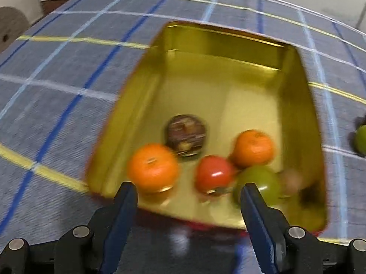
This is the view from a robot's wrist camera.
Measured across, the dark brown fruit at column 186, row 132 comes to 1.5 in.
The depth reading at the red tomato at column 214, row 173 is 6.9 in.
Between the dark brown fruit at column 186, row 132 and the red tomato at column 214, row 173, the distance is 1.8 in.
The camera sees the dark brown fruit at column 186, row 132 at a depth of 7.9 in.
